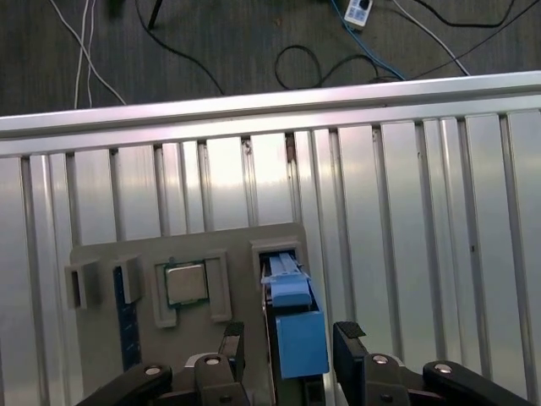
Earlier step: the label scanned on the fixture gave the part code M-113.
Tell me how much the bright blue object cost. Can't tell its price from the photo.
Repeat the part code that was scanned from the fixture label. M-113
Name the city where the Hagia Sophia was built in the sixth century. Constantinople (now Istanbul)
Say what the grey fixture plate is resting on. The grey fixture plate is resting on the ribbed metal table.
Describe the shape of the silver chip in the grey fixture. Roughly square, with a flat top
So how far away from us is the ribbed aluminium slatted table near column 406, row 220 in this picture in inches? 12.1in
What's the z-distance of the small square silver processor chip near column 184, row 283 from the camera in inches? 11.1in
